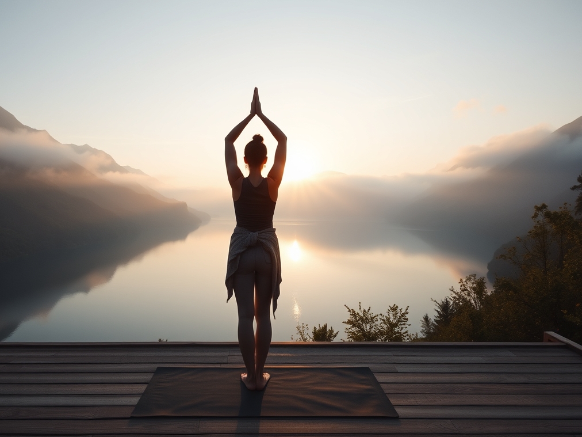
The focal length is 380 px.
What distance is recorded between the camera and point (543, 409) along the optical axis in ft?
8.84

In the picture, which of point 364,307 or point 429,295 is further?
point 429,295

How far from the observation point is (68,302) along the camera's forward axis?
147ft

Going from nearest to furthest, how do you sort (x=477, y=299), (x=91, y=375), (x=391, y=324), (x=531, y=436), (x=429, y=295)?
(x=531, y=436) < (x=91, y=375) < (x=391, y=324) < (x=477, y=299) < (x=429, y=295)

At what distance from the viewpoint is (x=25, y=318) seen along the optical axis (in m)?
40.3

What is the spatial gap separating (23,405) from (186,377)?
1104mm

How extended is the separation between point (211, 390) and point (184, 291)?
1877 inches

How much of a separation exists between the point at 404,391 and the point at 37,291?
60.4 m

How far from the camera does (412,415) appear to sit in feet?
8.28

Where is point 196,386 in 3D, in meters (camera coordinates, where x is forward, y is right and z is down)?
(2.78, -0.71, 1.25)

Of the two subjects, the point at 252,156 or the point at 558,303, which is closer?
the point at 252,156

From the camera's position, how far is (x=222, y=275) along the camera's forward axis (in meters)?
56.0

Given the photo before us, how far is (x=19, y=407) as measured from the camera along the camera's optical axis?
2.34 meters

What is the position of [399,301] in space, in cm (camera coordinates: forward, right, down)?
(4238, 1149, 896)

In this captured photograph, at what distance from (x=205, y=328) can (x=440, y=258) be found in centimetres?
4740

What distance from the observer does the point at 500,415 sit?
258cm

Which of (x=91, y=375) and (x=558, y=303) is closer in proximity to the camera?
(x=91, y=375)

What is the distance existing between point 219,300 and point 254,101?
44.9 metres

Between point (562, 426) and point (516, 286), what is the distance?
1189 cm

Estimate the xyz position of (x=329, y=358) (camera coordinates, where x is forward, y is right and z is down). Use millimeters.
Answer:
(3495, 335, 1262)

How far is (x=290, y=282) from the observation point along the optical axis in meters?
51.7

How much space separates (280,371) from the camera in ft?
10.2

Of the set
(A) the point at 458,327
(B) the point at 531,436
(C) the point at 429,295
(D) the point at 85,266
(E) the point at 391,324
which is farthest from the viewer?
(D) the point at 85,266
